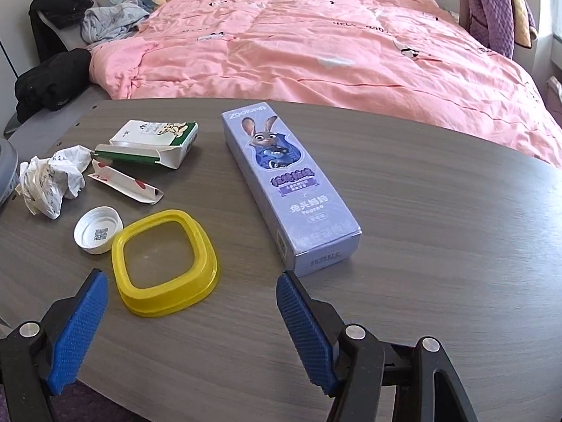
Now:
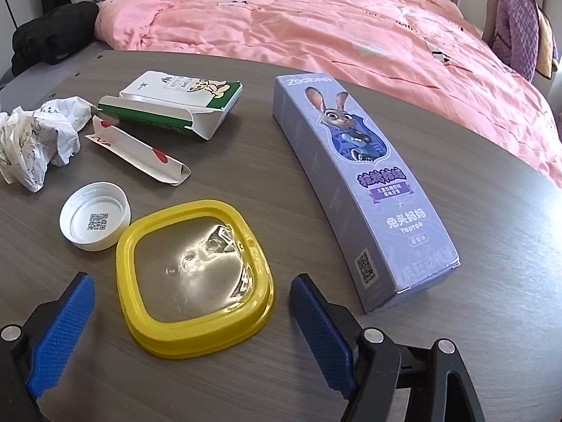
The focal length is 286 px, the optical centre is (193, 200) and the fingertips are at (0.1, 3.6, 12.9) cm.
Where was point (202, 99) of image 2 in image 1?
[167, 139]
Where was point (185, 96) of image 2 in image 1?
[155, 139]
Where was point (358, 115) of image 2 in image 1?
[282, 133]
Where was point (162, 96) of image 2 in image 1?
[140, 140]
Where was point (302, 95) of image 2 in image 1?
[239, 125]
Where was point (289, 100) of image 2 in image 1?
[229, 131]
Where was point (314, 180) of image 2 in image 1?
[251, 188]
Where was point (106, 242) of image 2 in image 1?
[106, 246]
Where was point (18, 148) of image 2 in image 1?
[40, 188]
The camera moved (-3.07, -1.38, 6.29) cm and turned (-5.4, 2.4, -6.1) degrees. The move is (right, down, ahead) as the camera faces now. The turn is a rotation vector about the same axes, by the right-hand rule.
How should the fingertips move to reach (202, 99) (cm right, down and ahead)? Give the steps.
Same point in image 1: (167, 139)
Lens distortion: small
Without the rotation = (167, 139) rotated by (5.4, -2.4, 6.1) degrees = (162, 107)
Parallax in x = 162 - 202 = -40 px
Pixels from centre = 162 - 193 = -31 px
Depth = (focal length · move right - pixels from centre · move ahead) / parallax = (286 · (-3.07) - (-31) · 6.29) / (-40) = (-878.02 - (-194.99)) / (-40) = -683.03 / (-40) = 17.1 cm
Right of the camera ≈ 0.6 cm
Down from the camera ≈ -6.3 cm
From the fingertips = (right, down, depth) - fingertips = (0.6, -6.3, 17.1) - (0.1, 3.6, 12.9) = (0.5, -9.9, 4.2) cm
Between the fingers? no
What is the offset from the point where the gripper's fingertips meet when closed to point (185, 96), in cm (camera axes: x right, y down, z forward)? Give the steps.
Same point in image 1: (155, 139)
Lens distortion: small
Without the rotation = (155, 139) rotated by (5.4, -2.4, 6.1) degrees = (150, 105)
Parallax in x = 150 - 185 = -35 px
Pixels from centre = 150 - 193 = -43 px
Depth = (focal length · move right - pixels from centre · move ahead) / parallax = (286 · (-3.07) - (-43) · 6.29) / (-35) = (-878.02 - (-270.47)) / (-35) = -607.55 / (-35) = 17.4 cm
Right of the camera ≈ -0.5 cm
Down from the camera ≈ -6.6 cm
From the fingertips = (right, down, depth) - fingertips = (-0.5, -6.6, 17.4) - (0.1, 3.6, 12.9) = (-0.6, -10.2, 4.5) cm
Between the fingers? no
